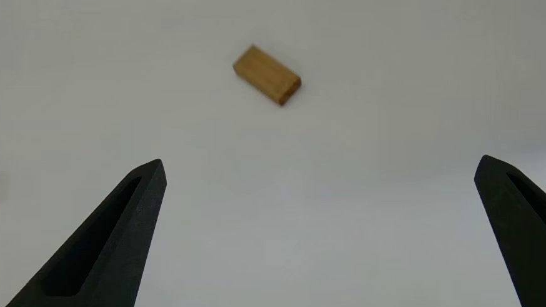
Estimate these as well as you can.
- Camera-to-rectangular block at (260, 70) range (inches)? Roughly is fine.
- 14 inches
